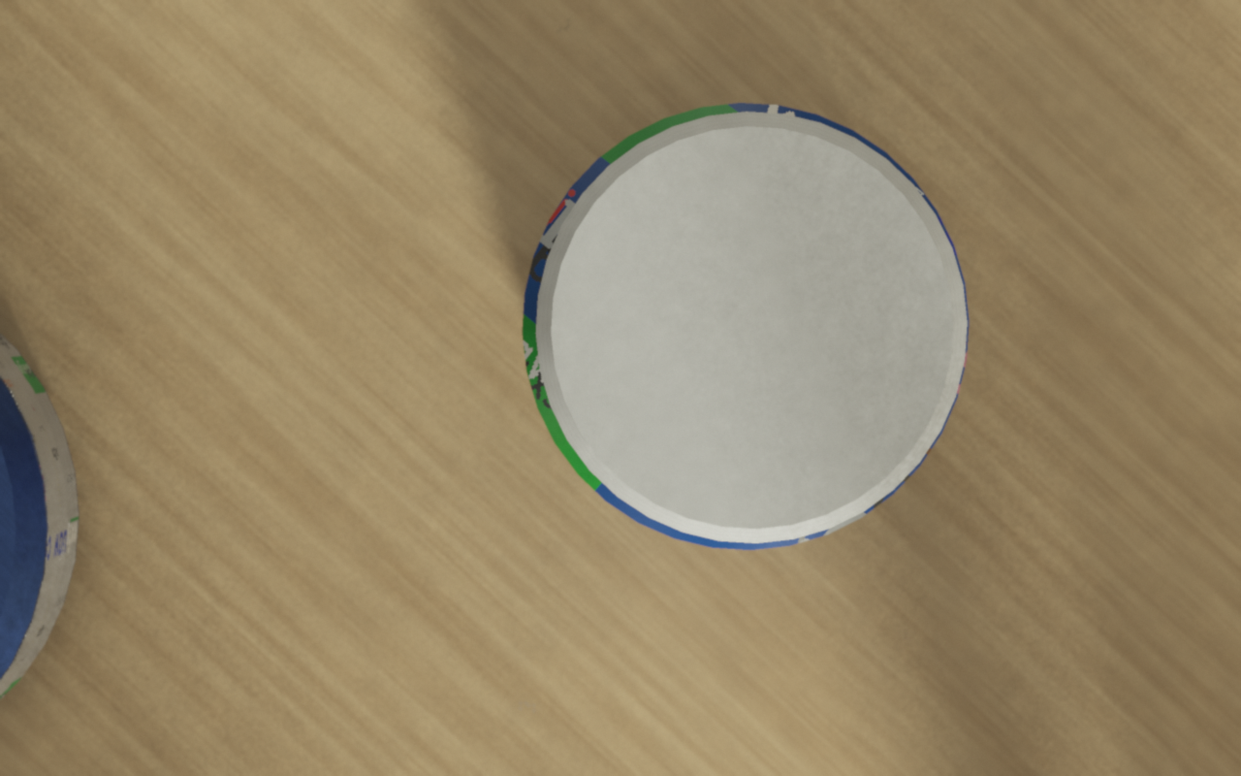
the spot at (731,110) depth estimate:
39.0 cm
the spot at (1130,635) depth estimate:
48.5 cm
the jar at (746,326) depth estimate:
37.2 cm
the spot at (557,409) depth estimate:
37.3 cm
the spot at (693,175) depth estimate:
37.1 cm
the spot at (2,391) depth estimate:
45.2 cm
